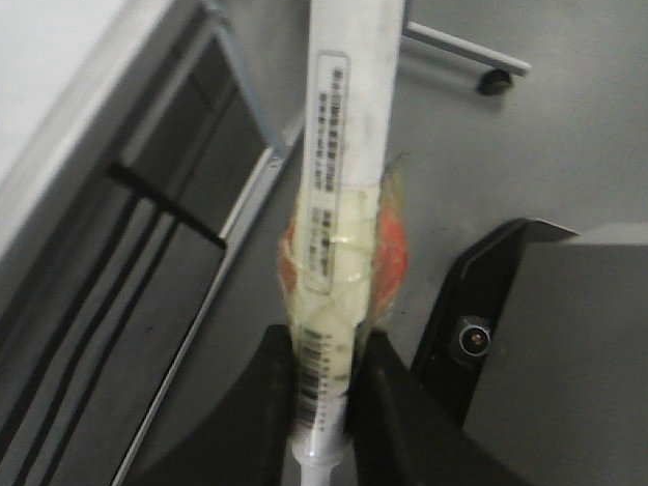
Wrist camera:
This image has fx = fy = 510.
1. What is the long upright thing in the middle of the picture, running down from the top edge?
A white stick-like object with a printed label
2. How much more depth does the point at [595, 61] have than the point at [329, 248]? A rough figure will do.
About 1.01 metres
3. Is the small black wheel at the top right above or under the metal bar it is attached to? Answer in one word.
Under
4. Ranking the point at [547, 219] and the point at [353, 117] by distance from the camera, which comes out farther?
The point at [547, 219]
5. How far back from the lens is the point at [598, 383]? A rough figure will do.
About 0.56 metres
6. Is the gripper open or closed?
Closed around the white object
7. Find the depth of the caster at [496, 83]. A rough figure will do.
About 1.06 metres
